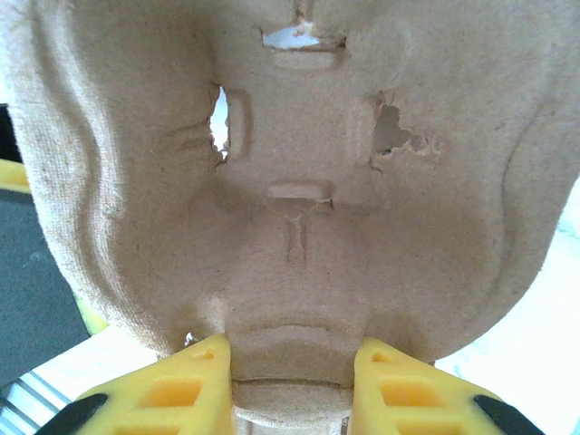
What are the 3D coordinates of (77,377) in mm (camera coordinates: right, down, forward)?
(-180, 133, 299)

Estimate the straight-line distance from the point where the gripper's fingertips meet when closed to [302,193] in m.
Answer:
0.05

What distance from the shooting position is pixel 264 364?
80 millimetres

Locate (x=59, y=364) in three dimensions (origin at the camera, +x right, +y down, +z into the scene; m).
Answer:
(-0.197, 0.123, 0.302)

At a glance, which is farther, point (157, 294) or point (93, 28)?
point (157, 294)

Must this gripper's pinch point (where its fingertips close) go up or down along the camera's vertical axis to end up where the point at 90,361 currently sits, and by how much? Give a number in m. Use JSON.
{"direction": "down", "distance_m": 0.080}

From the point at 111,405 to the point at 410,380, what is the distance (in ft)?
0.18

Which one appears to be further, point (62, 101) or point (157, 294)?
point (157, 294)

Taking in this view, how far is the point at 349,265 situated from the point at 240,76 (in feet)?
0.20

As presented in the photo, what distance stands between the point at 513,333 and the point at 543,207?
0.18 meters

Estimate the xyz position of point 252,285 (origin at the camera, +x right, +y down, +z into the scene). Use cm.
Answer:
(-0.9, 1.6, 8.9)

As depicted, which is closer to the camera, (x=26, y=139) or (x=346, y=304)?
(x=26, y=139)

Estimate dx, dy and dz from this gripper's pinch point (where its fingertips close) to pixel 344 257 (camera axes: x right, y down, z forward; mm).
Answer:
(14, -26, 3)

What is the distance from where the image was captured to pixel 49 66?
0.06m

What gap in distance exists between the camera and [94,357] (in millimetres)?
291

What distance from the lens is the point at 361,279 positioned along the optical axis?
9.1 centimetres

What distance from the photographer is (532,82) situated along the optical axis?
63mm

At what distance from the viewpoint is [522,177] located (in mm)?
68

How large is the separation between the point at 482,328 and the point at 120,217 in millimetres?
83

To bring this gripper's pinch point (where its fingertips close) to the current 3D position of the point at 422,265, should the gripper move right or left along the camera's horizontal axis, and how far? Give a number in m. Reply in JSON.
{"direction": "right", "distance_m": 0.033}

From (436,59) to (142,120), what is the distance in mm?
67

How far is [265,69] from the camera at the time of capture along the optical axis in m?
0.10

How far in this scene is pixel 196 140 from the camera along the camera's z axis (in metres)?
0.10

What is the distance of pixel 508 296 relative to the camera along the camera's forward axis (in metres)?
0.08

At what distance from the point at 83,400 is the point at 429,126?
92 millimetres
